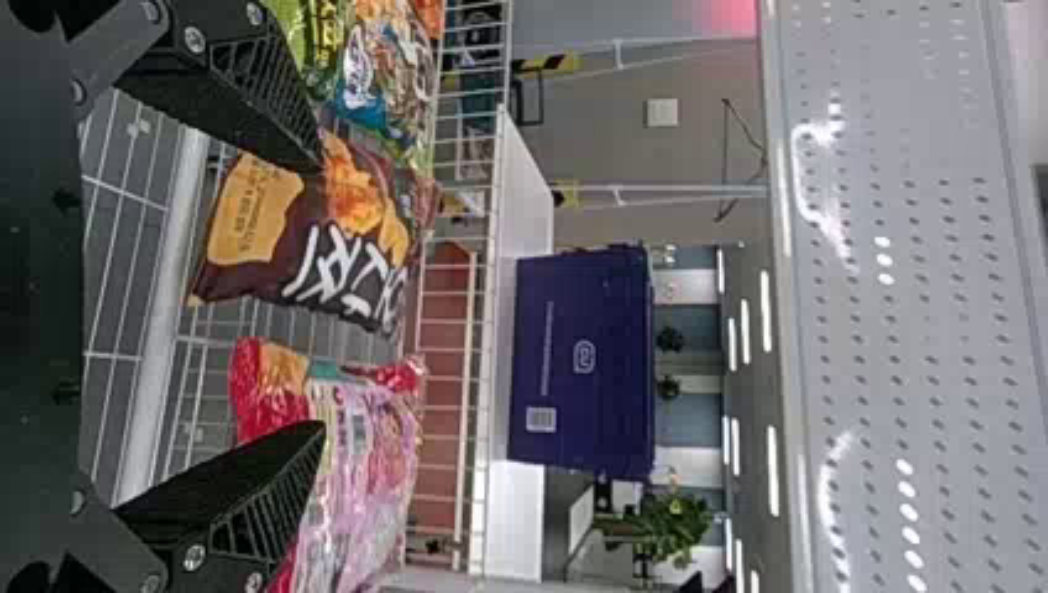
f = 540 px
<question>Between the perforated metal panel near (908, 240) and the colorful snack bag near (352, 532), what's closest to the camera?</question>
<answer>The colorful snack bag</answer>
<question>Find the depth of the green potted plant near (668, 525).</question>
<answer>7940mm</answer>
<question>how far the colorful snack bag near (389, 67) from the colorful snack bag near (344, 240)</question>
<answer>167mm</answer>
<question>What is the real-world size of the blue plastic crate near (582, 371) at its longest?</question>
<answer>497mm</answer>
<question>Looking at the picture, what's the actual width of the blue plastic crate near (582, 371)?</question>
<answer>321mm</answer>
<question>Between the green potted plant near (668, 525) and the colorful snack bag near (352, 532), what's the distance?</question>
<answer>8565mm</answer>
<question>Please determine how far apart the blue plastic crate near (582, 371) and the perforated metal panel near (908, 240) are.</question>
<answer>859mm</answer>
